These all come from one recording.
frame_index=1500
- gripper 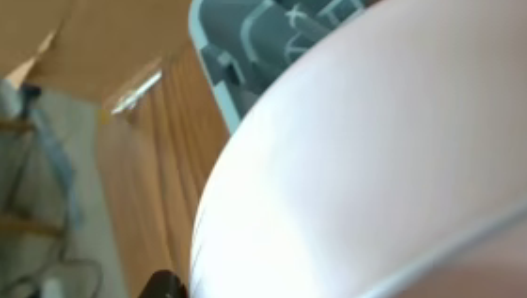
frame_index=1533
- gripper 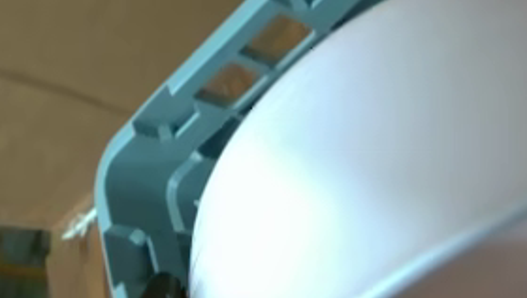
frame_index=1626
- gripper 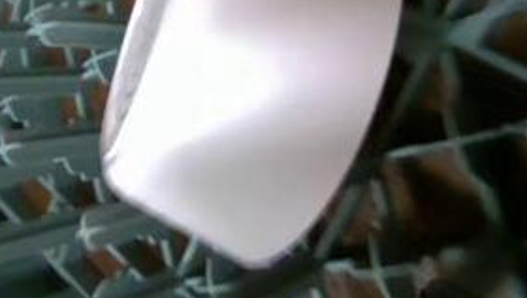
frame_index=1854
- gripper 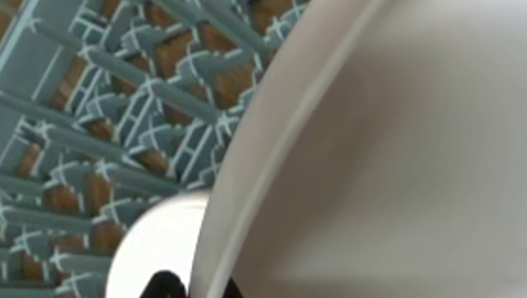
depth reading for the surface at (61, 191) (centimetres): 43.3
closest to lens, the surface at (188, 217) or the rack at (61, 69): surface at (188, 217)
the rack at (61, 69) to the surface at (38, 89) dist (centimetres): 2.3
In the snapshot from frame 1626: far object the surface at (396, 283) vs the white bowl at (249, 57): surface at (396, 283)
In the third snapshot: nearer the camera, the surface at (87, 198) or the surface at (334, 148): surface at (334, 148)
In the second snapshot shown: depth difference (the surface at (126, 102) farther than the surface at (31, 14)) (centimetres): 8.2
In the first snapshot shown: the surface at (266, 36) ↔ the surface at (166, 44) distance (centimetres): 14.1
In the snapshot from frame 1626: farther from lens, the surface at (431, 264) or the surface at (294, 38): surface at (431, 264)
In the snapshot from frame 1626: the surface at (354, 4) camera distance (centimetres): 15.3
